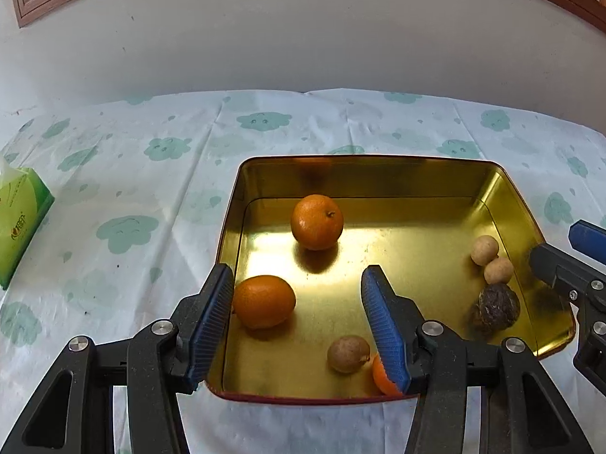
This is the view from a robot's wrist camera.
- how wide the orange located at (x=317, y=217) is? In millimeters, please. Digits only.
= 39
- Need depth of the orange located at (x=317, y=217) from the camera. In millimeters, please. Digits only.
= 212
